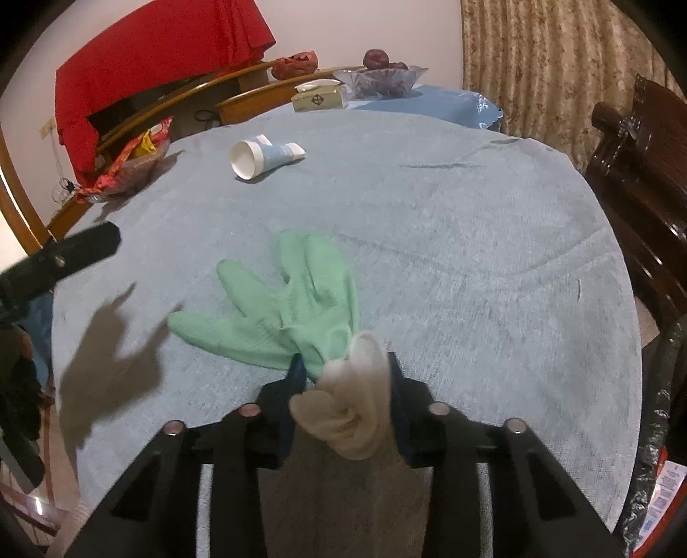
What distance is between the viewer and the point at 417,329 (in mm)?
137

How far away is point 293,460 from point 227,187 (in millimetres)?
321

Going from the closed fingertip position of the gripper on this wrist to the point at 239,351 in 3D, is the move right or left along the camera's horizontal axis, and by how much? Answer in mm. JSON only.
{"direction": "left", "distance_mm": 60}

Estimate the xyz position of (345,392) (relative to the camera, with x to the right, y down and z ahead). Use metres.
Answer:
(0.001, 0.038, 0.096)

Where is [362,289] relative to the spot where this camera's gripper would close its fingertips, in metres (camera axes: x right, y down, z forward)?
(0.011, -0.039, 0.031)

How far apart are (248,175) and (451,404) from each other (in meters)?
0.314

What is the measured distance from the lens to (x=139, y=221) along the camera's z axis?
0.315m

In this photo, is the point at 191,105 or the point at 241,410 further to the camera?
the point at 191,105

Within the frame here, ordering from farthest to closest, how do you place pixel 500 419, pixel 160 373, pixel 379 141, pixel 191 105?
1. pixel 191 105
2. pixel 379 141
3. pixel 160 373
4. pixel 500 419

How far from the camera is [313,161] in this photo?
0.301 m

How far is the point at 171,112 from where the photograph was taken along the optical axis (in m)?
1.032

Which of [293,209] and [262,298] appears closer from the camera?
[262,298]

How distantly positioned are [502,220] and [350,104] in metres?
0.550

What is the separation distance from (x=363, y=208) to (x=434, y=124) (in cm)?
27.6

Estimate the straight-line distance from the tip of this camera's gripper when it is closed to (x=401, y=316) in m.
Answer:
0.041

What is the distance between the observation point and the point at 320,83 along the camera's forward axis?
1.538ft

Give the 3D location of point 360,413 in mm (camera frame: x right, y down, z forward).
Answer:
(6, 46, 92)

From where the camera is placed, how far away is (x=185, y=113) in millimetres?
1084

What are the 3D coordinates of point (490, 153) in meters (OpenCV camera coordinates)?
(0.184, -0.174, 0.260)

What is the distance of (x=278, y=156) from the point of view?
0.937 feet

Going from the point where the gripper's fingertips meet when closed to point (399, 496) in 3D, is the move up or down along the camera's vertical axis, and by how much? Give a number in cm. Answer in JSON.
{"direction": "down", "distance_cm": 4.9}

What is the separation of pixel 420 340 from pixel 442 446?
74 millimetres

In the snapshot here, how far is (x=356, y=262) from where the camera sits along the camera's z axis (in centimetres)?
17.5

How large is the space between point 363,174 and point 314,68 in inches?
51.60

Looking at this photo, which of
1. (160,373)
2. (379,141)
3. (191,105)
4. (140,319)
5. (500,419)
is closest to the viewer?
(500,419)

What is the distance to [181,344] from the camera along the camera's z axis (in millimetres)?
156

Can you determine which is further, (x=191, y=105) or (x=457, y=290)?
(x=191, y=105)
